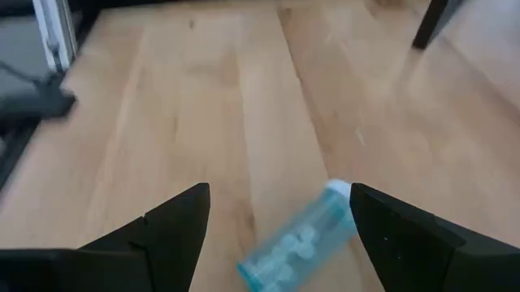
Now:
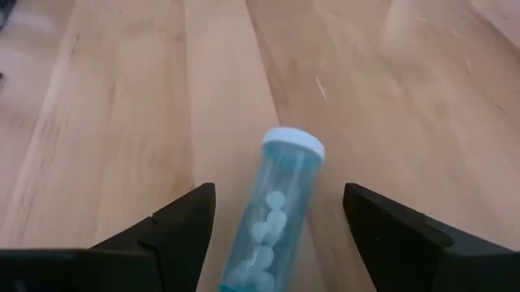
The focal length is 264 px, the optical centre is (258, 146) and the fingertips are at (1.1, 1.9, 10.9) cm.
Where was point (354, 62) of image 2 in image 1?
[387, 116]
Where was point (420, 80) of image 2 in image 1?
[443, 135]
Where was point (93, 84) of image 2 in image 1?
[158, 114]
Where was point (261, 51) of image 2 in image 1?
[306, 101]
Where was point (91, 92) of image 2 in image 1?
[157, 120]
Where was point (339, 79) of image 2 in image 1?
[375, 131]
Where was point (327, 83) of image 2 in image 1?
[366, 135]
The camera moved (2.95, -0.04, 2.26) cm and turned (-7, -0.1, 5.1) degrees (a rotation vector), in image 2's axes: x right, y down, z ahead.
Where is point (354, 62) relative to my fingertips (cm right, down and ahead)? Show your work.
In image 1: (387, 116)
Lens distortion: small
Without the rotation = (387, 116) rotated by (7, 0.1, -5.1) degrees = (386, 71)
Parallax in x = 386 - 354 = 32 px
Pixels from centre = 386 - 258 = 128 px
Depth = (focal length * move right - pixels from centre * move ahead) / parallax = (264 * 2.95 - 128 * 2.26) / 32 = (778.8 - 289.28) / 32 = 489.52 / 32 = 15.3 cm
Right of the camera = (x - centre x) * depth / focal length = (354 - 258) * 15.3 / 264 = 5.6 cm
Down from the camera = (y - centre y) * depth / focal length = (62 - 146) * 15.3 / 264 = -4.9 cm
Offset = (right, down, depth) - fingertips = (5.6, -4.9, 15.3) - (1.1, 1.9, 10.9) = (4.5, -6.8, 4.4) cm
Between the fingers? no
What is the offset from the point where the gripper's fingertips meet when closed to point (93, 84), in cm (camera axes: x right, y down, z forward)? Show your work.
In image 1: (158, 114)
Lens distortion: small
Without the rotation = (158, 114) rotated by (7, 0.1, -5.1) degrees = (153, 90)
Parallax in x = 153 - 93 = 60 px
Pixels from centre = 153 - 258 = -105 px
Depth = (focal length * move right - pixels from centre * move ahead) / parallax = (264 * 2.95 - (-105) * 2.26) / 60 = (778.8 - (-237.3)) / 60 = 1016.1 / 60 = 16.9 cm
Right of the camera = (x - centre x) * depth / focal length = (93 - 258) * 16.9 / 264 = -10.6 cm
Down from the camera = (y - centre y) * depth / focal length = (84 - 146) * 16.9 / 264 = -4.0 cm
Offset = (right, down, depth) - fingertips = (-10.6, -4.0, 16.9) - (1.1, 1.9, 10.9) = (-11.7, -5.9, 6.0) cm
Between the fingers? no
